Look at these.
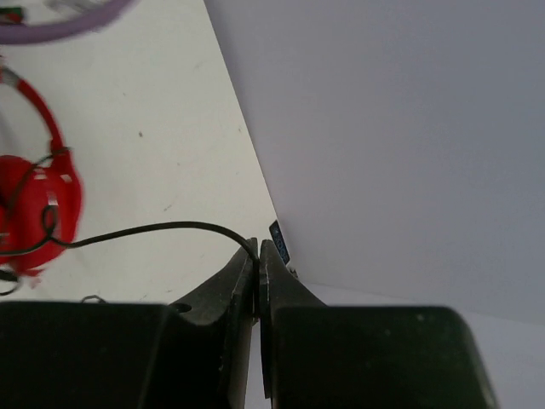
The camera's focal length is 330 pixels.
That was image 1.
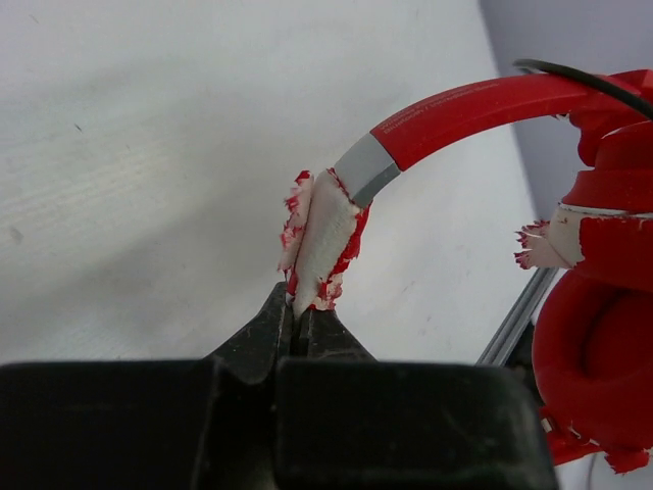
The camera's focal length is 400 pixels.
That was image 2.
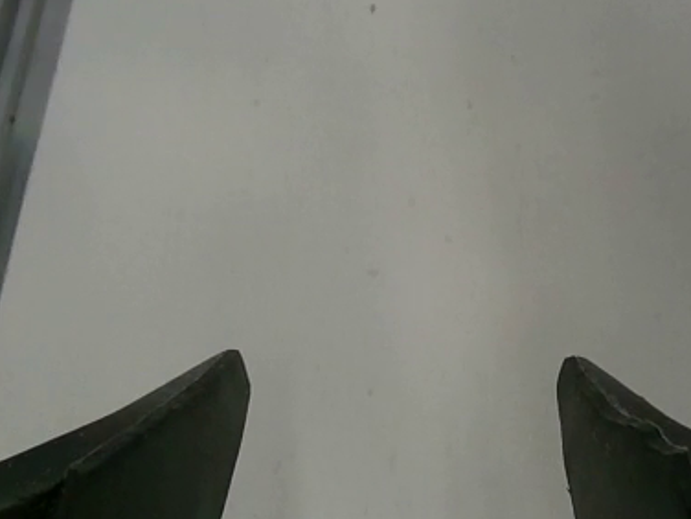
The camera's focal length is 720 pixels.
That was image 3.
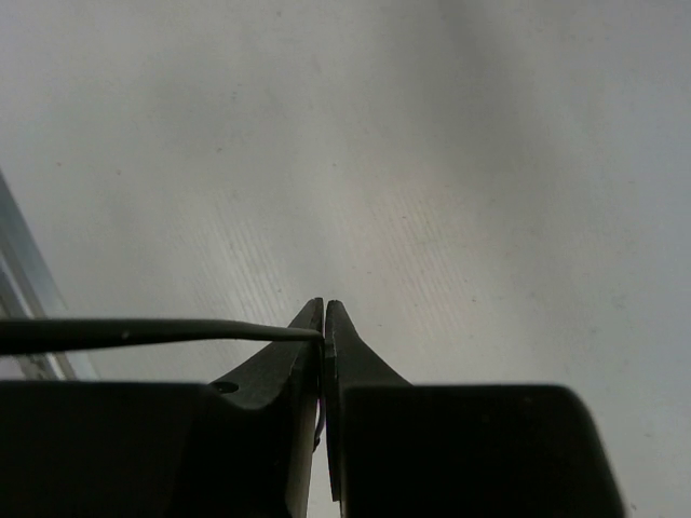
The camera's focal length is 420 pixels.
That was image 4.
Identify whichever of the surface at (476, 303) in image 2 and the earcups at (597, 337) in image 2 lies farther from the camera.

The surface at (476, 303) in image 2

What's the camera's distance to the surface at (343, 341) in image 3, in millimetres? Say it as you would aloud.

Three hundred sixty millimetres

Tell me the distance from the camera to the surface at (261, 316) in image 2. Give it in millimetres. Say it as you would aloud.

One hundred eight millimetres

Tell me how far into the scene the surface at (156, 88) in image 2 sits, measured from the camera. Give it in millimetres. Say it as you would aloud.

Two hundred forty-eight millimetres

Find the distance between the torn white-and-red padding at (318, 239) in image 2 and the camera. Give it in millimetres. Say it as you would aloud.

One hundred ten millimetres

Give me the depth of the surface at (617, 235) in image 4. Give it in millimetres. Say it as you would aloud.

Two hundred sixty-seven millimetres

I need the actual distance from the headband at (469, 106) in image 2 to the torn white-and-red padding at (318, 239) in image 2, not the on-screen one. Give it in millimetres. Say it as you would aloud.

Fifty-two millimetres

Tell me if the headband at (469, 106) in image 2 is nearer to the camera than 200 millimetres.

Yep

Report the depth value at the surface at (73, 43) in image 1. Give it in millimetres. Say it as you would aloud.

Three hundred ninety-two millimetres

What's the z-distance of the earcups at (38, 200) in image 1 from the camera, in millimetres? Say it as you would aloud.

Two hundred fifty-two millimetres

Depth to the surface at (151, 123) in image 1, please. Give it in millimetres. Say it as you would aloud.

Four hundred seventy-six millimetres

